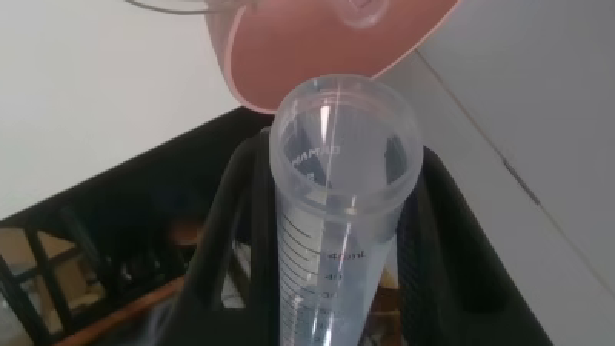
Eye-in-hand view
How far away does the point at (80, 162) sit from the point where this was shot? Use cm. 33.8
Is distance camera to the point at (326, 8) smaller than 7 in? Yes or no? No
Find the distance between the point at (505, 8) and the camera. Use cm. 34.2
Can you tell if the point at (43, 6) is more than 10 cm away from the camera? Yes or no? Yes
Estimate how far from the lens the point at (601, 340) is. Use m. 0.413
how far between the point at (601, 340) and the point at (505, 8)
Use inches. 11.0
